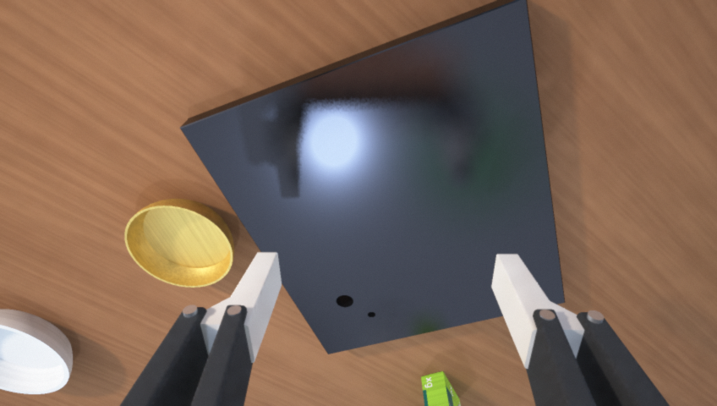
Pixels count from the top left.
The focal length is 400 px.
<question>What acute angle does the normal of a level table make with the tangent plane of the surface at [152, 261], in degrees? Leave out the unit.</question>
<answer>17</answer>
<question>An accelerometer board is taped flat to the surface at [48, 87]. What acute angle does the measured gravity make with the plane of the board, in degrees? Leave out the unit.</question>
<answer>90</answer>
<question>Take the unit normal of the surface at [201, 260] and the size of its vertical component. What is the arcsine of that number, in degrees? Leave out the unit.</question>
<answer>90</answer>
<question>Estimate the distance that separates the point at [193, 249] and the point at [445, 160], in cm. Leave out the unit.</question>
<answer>15</answer>
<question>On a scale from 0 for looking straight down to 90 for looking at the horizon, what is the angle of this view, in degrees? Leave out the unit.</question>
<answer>34</answer>
